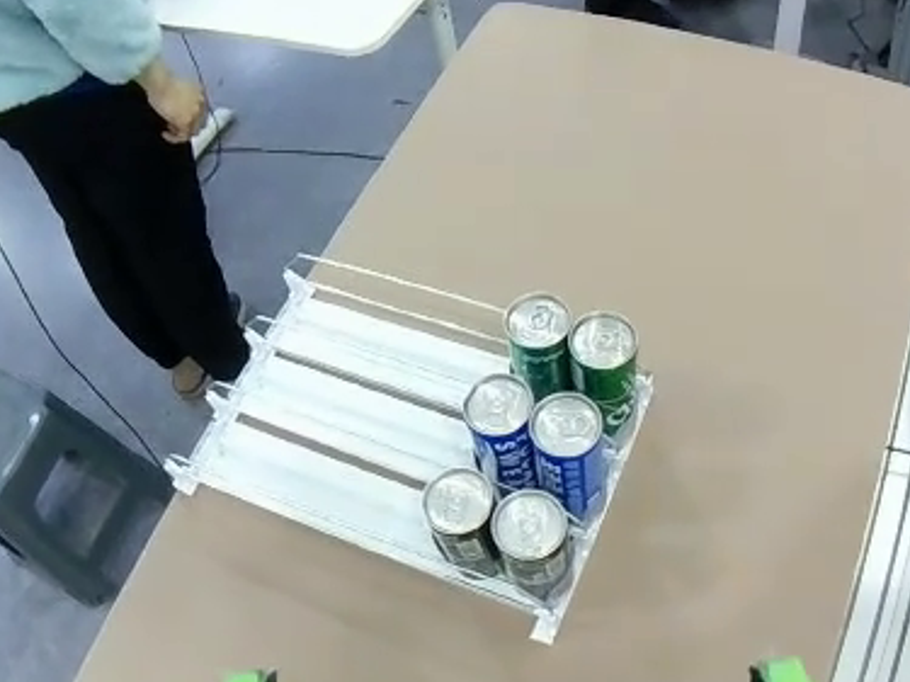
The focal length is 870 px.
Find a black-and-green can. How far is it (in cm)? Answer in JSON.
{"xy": [603, 343], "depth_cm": 64.4}
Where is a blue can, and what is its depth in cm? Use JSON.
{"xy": [566, 421], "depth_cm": 61.5}
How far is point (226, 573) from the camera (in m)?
0.735
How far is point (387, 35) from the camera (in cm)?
109.9
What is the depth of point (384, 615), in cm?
70.5
